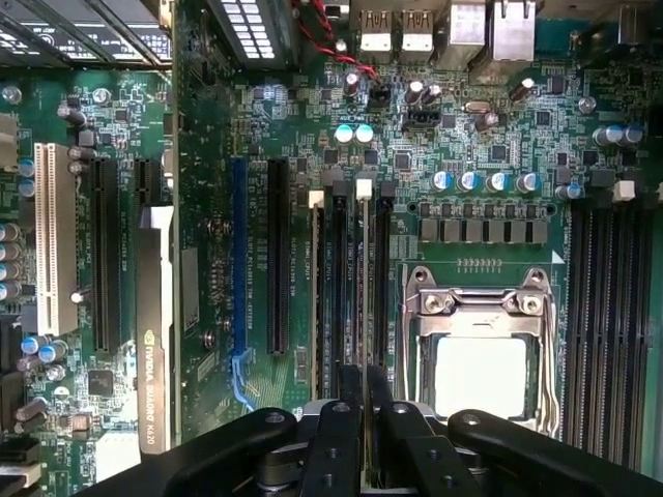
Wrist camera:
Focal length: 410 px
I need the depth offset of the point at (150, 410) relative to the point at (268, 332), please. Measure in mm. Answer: -67 mm.
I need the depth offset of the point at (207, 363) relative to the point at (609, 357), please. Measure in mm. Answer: -45 mm.
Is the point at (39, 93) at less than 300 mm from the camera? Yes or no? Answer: Yes.
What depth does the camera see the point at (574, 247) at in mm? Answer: 193 mm.
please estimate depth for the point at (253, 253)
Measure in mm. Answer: 194 mm.
